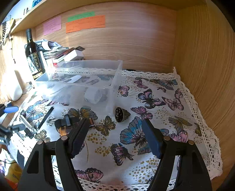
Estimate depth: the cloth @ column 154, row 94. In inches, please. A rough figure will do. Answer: 10
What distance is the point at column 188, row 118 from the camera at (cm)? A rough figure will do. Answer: 18
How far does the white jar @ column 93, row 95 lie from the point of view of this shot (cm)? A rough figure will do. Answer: 18
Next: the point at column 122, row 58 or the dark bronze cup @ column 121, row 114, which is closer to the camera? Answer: dark bronze cup @ column 121, row 114
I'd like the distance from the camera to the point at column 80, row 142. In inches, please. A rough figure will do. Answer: 3
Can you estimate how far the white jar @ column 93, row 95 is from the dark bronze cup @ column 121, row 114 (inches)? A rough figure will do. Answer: 3
